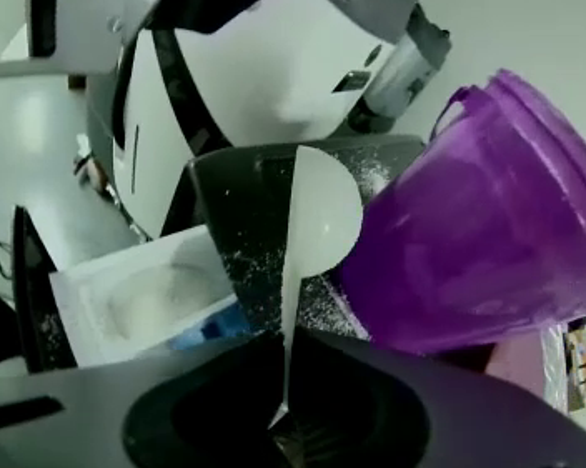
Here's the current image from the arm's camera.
Question: Now determine: the detergent drawer @ (x=148, y=292) or the spot at (x=338, y=44), which is farther from the camera?
Answer: the spot at (x=338, y=44)

Question: Please report the distance between the lens and the spot at (x=337, y=52). Give it in millimeters.
Answer: 331 mm

Question: Can you tell if the white scoop @ (x=322, y=209) is more than 70 mm away from the camera?
Answer: yes

